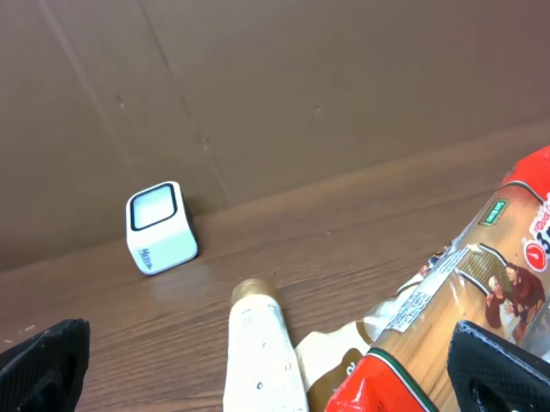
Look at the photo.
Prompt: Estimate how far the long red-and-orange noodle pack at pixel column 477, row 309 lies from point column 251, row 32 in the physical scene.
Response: 18.4 inches

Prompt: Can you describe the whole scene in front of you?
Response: A brown wood-grain surface meets a plain brown panel behind it. A small white device with a dark-framed window sits on the left, a white tube with a gold cap lies near the middle, and a glossy red and orange printed package is on the right. Dark gripper fingertips poke in at both lower sides.

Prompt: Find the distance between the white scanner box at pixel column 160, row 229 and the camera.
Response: 20.5 inches

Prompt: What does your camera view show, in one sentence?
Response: It shows a small white boxy device, a white tube with a gold cap and a shiny red and orange food-style package on a brown wood-grain surface.

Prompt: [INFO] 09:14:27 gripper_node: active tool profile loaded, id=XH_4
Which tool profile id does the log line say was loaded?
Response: XH_4

